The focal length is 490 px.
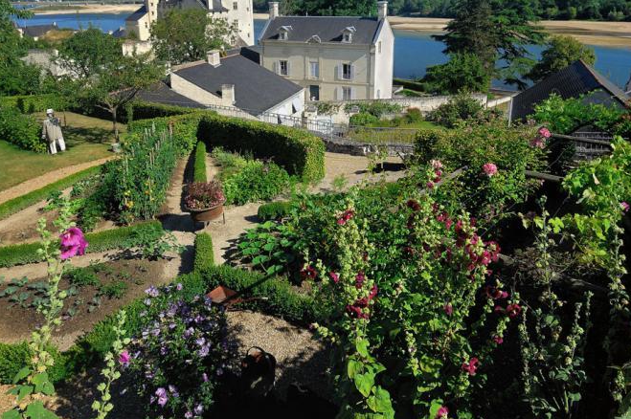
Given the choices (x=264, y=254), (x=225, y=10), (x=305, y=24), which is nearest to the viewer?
(x=264, y=254)

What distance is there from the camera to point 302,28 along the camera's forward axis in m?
43.9

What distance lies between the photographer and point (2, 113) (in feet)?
73.4

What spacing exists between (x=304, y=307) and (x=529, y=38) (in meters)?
54.1

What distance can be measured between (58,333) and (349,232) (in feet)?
21.4

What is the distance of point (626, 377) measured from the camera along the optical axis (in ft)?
12.4

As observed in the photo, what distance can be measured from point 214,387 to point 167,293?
65.9 inches

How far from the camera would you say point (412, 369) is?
4.37m

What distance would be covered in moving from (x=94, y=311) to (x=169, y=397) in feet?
12.6

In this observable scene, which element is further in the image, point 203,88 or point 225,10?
point 225,10

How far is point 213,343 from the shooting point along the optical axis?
6.62m

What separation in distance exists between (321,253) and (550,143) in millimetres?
5124

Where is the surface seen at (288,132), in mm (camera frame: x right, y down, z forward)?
(-986, -2895, 18356)

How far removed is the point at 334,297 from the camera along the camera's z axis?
4.85 metres

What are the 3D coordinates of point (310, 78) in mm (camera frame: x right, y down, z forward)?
(-396, -11798, 43899)

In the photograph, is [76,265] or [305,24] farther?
[305,24]

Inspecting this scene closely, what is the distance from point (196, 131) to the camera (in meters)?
21.9

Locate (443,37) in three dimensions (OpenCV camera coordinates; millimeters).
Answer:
(14317, -19157, 53269)

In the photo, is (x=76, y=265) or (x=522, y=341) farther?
(x=76, y=265)

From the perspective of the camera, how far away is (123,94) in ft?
74.0

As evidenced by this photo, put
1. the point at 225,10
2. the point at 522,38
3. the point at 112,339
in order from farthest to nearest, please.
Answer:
the point at 225,10 > the point at 522,38 > the point at 112,339

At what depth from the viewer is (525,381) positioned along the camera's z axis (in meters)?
4.21

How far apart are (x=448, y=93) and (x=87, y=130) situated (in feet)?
98.3
